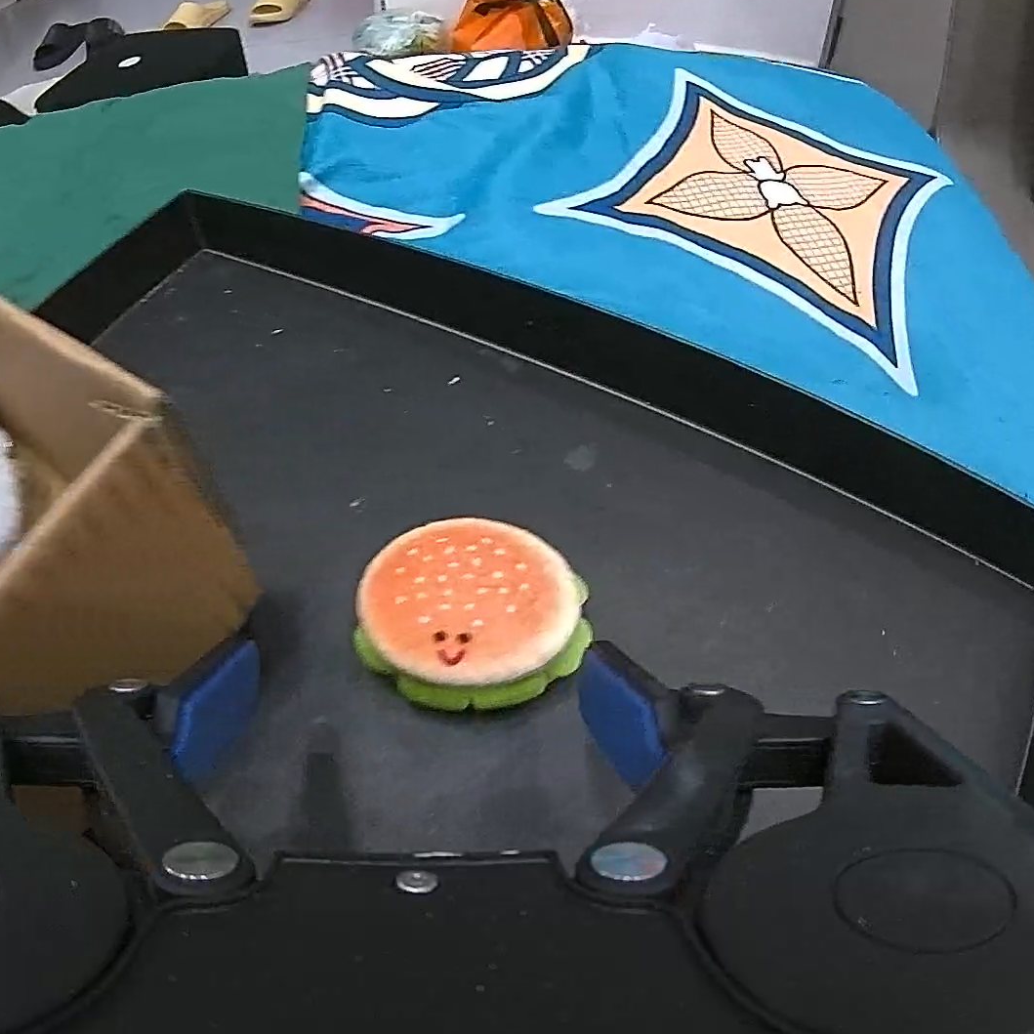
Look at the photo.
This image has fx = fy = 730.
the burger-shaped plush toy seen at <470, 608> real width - 6 centimetres
